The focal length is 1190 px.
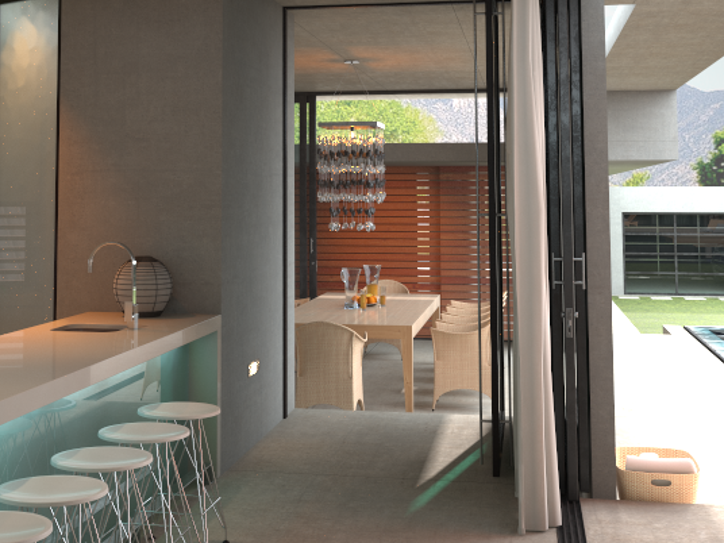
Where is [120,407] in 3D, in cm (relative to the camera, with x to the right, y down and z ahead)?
(-114, 63, 573)

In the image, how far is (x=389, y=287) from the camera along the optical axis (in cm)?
1444

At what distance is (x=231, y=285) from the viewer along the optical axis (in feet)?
23.4

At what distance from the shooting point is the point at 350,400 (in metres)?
9.85

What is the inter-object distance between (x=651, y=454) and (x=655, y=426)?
1138mm

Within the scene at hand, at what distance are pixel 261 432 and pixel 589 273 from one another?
8.40 feet

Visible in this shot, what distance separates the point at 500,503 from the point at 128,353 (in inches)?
88.1

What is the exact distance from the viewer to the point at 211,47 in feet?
22.3

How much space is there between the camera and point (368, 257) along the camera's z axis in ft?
64.4

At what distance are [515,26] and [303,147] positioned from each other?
33.5 feet

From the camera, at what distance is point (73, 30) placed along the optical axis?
6921 mm

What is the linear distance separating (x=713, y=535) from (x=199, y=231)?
308 cm

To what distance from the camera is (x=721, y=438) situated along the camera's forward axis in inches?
389

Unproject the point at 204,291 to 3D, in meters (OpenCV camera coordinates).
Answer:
(-0.90, 0.11, 6.91)

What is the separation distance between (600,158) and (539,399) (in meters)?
1.44

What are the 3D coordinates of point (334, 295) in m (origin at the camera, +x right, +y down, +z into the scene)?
(-0.31, 0.25, 13.48)

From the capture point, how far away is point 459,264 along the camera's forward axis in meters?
19.4

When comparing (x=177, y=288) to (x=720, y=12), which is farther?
(x=720, y=12)

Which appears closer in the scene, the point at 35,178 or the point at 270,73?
the point at 35,178

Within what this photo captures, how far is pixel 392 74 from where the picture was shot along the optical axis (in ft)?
44.7

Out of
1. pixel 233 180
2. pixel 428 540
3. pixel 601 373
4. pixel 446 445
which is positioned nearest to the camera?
pixel 428 540

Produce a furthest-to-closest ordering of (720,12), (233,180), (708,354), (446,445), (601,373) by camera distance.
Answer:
(708,354)
(720,12)
(446,445)
(233,180)
(601,373)

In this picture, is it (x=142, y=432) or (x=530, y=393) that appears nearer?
(x=142, y=432)
